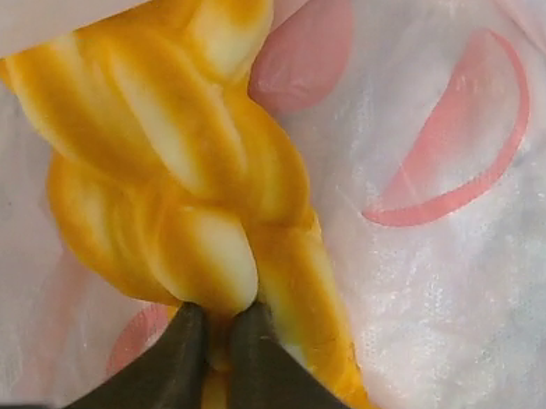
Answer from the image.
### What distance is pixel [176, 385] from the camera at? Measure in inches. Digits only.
3.4

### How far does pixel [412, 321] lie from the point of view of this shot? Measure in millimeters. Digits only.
164

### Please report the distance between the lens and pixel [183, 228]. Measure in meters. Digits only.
0.124

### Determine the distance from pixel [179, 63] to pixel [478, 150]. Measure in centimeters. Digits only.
8.5

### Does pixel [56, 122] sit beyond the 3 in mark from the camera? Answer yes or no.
yes

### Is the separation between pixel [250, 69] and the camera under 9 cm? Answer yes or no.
no

